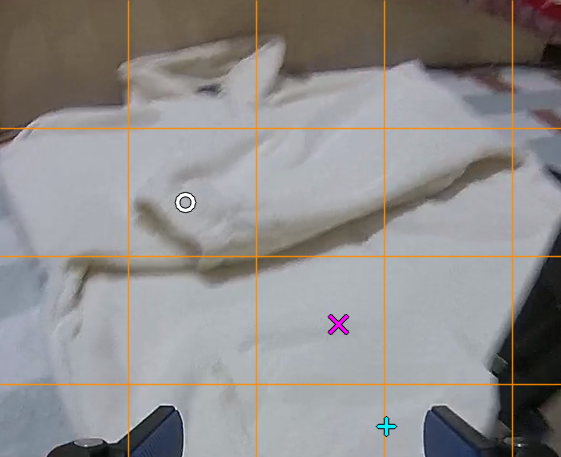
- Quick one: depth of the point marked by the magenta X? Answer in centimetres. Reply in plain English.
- Its depth is about 33.6 centimeters.
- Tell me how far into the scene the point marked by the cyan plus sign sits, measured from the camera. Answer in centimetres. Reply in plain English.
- Depth: 27.1 centimeters.
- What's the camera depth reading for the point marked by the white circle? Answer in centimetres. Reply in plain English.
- Estimated at 42.0 centimeters.
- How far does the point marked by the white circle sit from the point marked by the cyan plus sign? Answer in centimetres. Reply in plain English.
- About 23.8 centimeters, straight-line.
